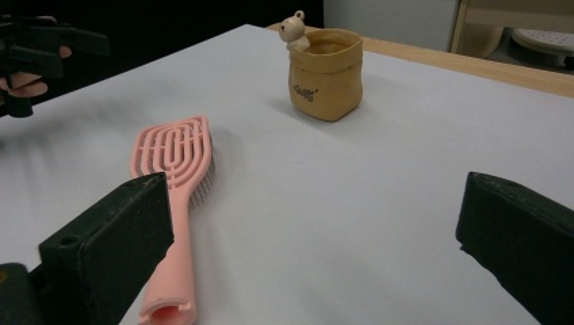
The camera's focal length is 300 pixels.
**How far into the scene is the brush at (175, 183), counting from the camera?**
24.5 cm

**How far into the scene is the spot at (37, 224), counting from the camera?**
27.2 cm

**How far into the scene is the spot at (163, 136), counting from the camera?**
29.7 cm

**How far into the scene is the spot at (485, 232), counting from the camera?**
7.2 cm

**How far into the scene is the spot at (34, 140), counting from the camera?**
39.6 cm

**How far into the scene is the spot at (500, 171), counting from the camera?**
23.7 cm

